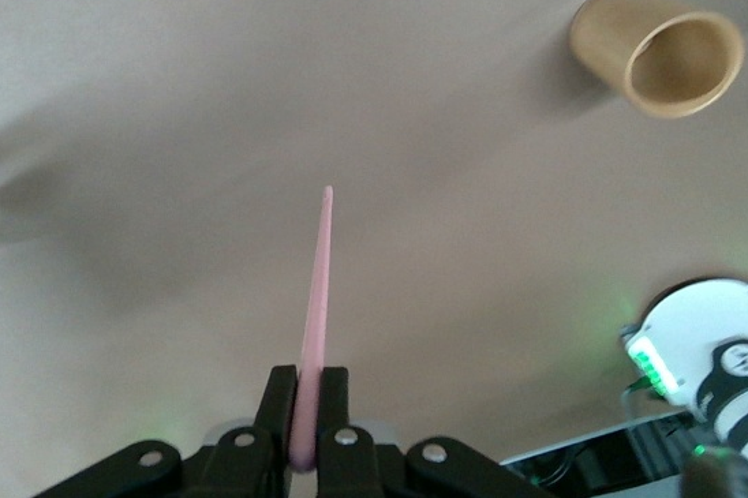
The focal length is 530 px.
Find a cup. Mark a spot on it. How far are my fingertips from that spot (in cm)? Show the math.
Where the fingertips would meet: pixel (309, 392), depth: about 16.4 cm
Cup: pixel (670, 55), depth: about 46.2 cm
Forward = object depth - fingertip depth = 46.2 - 16.4 = 29.8 cm
Right of the fingertips: about 29.9 cm
Down from the fingertips: about -18.8 cm
Total distance = sqrt(forward^2 + right^2 + down^2) = sqrt(29.8^2 + 29.9^2 + (-18.8)^2) = 46.2 cm
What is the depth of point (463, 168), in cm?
58.2
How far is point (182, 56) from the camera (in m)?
0.52
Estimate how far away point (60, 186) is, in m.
0.60
